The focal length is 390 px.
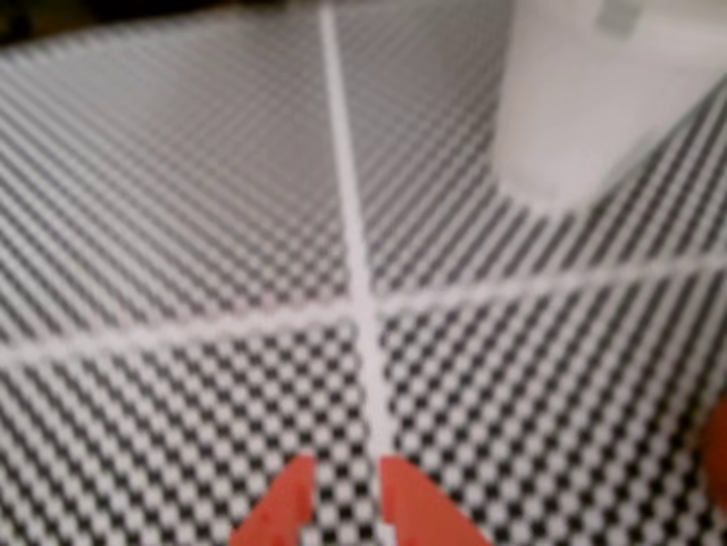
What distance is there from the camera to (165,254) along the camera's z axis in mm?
185

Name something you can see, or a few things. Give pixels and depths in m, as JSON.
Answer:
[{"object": "cup", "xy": [590, 102], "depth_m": 0.128}, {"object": "basketball", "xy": [718, 455], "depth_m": 0.124}]

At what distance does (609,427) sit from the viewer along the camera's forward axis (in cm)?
14.8

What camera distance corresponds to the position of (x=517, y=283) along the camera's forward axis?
0.17 meters

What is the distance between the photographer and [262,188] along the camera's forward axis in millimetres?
197

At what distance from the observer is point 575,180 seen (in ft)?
0.52

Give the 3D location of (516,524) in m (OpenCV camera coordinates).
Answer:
(0.054, 0.085, 0.137)

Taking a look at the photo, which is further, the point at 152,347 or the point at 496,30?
the point at 496,30

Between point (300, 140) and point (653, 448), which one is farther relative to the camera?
point (300, 140)

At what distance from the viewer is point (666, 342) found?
0.16m

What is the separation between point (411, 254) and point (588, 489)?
11.2 centimetres

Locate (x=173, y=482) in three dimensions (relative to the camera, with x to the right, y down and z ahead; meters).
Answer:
(-0.070, 0.076, 0.147)

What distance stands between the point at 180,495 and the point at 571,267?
0.18 m

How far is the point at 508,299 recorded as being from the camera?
169 mm

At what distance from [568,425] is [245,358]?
0.425 feet

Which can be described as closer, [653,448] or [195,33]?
[653,448]

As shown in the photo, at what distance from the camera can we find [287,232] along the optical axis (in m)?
0.19

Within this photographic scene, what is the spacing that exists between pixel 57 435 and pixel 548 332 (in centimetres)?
20.1
